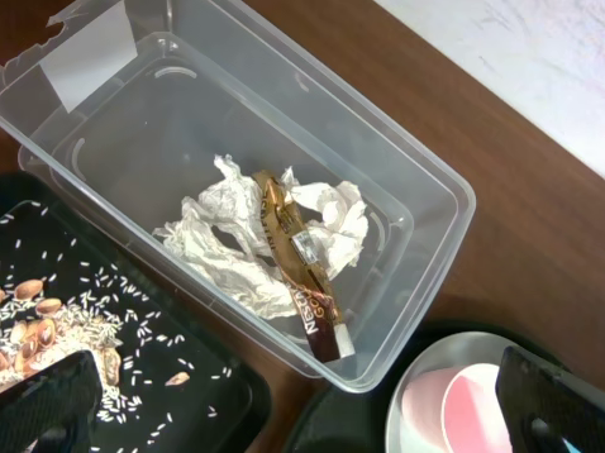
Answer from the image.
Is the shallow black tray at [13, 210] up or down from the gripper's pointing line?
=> Down
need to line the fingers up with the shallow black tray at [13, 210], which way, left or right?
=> Left
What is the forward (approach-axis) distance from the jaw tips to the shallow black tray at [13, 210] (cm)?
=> 22.9 cm
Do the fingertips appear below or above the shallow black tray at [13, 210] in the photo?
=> Below
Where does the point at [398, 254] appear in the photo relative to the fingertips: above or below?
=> Above
